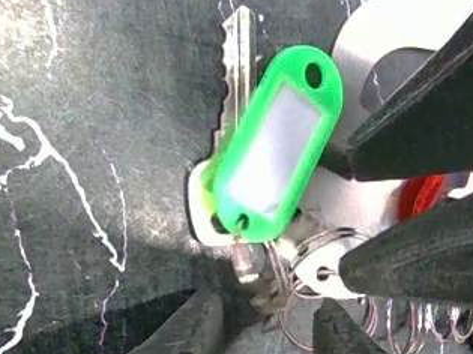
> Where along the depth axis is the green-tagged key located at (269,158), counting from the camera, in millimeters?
Around 147mm
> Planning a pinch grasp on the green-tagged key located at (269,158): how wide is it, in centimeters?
Around 2.1cm
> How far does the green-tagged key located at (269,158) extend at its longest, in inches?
Around 1.8in
